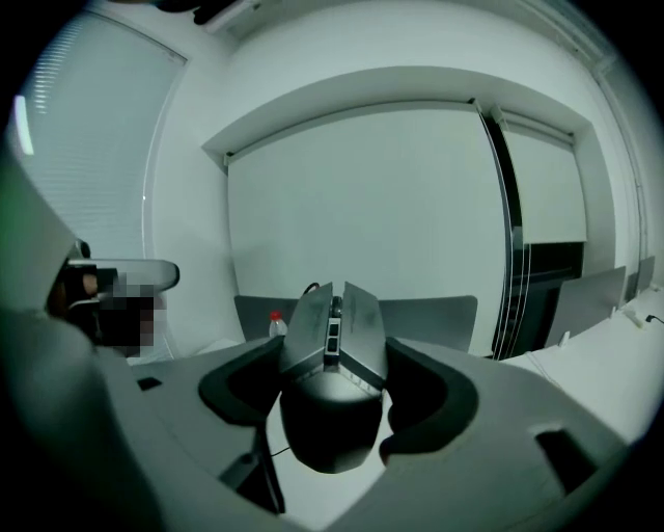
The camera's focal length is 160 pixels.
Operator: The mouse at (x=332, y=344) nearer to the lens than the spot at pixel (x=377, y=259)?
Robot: yes
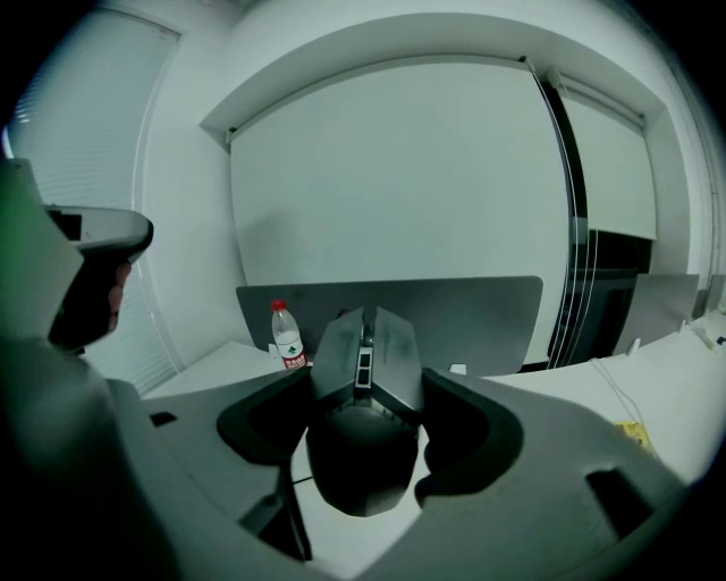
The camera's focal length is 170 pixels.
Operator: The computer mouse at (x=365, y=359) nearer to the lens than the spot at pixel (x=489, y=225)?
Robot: yes
